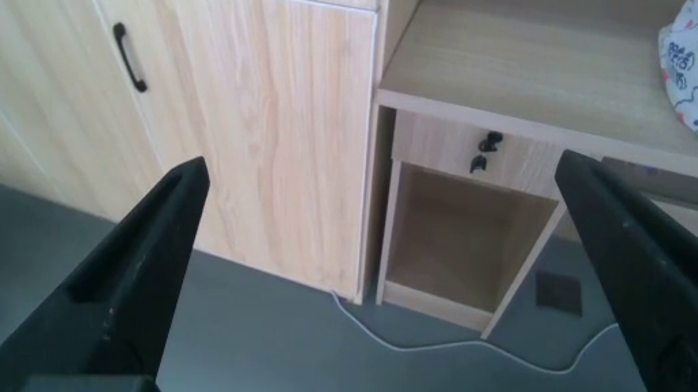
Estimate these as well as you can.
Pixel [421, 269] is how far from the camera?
98.4 cm
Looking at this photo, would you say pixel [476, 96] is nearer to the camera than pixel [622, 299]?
no
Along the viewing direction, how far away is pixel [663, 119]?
55.0 cm
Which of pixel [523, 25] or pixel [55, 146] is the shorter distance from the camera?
pixel [523, 25]
